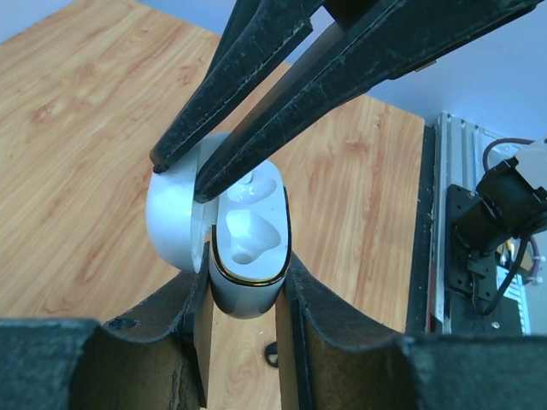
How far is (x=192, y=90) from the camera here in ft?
1.998

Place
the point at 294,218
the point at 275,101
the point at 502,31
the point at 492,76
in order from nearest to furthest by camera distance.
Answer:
the point at 275,101, the point at 294,218, the point at 502,31, the point at 492,76

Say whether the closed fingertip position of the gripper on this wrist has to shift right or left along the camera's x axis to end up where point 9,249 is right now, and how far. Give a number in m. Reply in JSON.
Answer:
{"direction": "left", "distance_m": 0.273}

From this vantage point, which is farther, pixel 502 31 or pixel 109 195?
pixel 502 31

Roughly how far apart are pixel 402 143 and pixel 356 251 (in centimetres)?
26.8

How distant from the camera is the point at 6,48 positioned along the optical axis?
0.554 meters

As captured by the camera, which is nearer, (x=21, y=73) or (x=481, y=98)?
(x=21, y=73)

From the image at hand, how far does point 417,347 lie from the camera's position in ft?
0.110

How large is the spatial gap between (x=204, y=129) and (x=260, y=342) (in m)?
0.350

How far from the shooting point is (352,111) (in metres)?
0.691

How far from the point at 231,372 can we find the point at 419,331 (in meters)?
0.239

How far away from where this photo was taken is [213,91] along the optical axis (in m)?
0.079

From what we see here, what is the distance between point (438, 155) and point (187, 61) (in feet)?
1.584

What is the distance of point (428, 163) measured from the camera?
0.681 metres

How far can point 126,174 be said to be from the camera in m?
0.476

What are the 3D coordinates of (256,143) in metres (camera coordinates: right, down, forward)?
(-0.004, -0.014, 0.084)

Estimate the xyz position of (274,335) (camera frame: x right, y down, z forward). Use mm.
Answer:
(1, 142, 402)

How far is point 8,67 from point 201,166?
61.8 centimetres

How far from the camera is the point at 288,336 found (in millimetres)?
96

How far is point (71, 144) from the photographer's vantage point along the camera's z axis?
48.1 cm

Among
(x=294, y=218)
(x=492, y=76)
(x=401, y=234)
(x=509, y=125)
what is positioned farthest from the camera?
(x=509, y=125)

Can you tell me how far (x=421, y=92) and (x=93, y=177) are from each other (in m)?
0.629

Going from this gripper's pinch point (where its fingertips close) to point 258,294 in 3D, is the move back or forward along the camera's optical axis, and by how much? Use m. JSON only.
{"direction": "back", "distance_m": 0.046}

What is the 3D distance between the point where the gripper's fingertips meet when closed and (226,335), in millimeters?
270

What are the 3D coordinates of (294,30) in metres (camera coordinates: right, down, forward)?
(0.004, -0.035, 0.074)

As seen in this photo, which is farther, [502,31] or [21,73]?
[502,31]

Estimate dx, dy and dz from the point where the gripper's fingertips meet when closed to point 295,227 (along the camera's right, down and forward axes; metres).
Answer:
(0.039, 0.011, 0.348)
